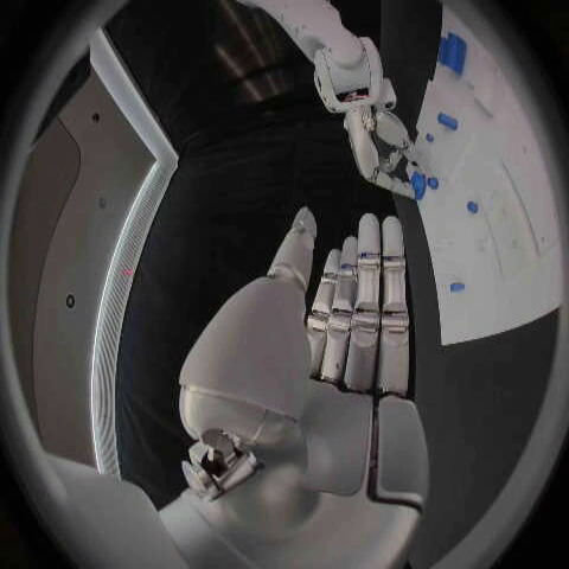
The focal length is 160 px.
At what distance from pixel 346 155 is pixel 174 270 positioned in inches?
45.07

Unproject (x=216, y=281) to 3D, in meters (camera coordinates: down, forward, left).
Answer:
(-0.012, 0.730, 0.341)

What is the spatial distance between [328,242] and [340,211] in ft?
0.48

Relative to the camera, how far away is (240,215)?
0.81 meters

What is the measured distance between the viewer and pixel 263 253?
0.71m

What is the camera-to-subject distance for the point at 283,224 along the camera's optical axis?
73.2 centimetres

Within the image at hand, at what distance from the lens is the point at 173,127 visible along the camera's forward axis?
0.95m

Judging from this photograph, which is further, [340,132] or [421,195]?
[340,132]

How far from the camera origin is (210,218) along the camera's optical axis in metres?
0.86

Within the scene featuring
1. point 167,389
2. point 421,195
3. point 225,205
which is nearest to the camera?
point 421,195

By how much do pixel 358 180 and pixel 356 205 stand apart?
5.72 inches

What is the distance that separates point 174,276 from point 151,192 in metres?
0.88

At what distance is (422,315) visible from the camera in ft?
1.01

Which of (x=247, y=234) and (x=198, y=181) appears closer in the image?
(x=247, y=234)

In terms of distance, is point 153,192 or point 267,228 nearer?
point 267,228

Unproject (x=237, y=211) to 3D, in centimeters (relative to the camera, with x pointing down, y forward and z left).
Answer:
(-31.7, 81.8, 27.0)

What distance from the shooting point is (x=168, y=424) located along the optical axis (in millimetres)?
566

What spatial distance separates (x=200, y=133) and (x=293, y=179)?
3.296 ft

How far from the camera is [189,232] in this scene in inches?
34.41

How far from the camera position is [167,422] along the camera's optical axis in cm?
57.2

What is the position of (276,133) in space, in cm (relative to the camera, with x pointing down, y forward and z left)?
(-86.1, 95.4, 7.6)

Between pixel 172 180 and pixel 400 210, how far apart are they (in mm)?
1693

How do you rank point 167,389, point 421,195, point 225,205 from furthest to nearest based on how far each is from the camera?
point 225,205
point 167,389
point 421,195
